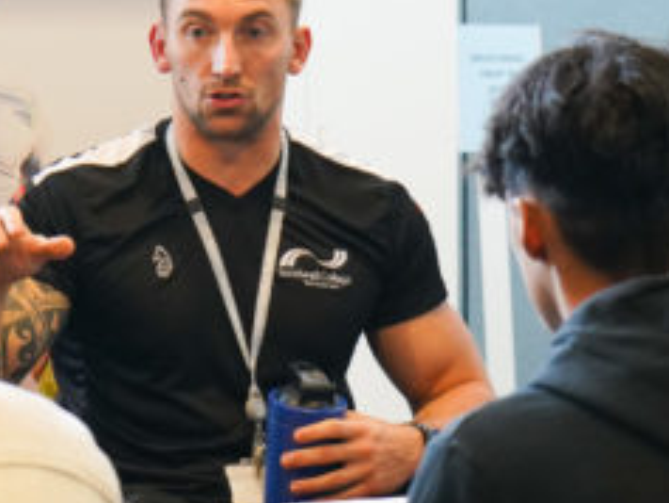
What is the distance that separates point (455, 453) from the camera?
5.37 feet

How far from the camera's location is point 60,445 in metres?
1.58

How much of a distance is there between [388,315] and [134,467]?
46 cm

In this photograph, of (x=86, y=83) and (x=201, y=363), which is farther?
(x=86, y=83)

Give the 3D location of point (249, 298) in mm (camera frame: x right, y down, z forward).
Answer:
(-122, 67, 3034)

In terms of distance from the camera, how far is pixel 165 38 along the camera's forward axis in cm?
315

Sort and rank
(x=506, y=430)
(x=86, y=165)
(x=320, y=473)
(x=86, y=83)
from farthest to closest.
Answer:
(x=86, y=83)
(x=86, y=165)
(x=320, y=473)
(x=506, y=430)

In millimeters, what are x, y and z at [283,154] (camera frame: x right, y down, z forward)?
(-76, -146, 3163)

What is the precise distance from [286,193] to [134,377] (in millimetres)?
365

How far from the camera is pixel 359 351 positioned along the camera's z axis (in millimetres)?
5630

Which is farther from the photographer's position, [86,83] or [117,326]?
[86,83]

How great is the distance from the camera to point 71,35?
3655 millimetres

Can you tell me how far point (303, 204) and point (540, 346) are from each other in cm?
353

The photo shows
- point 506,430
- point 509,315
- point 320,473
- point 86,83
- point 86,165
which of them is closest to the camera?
point 506,430

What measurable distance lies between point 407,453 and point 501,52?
11.8ft

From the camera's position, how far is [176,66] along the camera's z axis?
10.1 ft

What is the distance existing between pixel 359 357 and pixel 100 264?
2.69 m

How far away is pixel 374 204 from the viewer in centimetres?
317

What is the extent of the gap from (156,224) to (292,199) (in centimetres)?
21

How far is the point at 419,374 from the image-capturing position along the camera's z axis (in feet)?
10.4

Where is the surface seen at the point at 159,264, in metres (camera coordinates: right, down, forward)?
(-0.25, 0.02, 3.02)

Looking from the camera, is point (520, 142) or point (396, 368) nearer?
point (520, 142)

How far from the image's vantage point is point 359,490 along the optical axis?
8.72ft
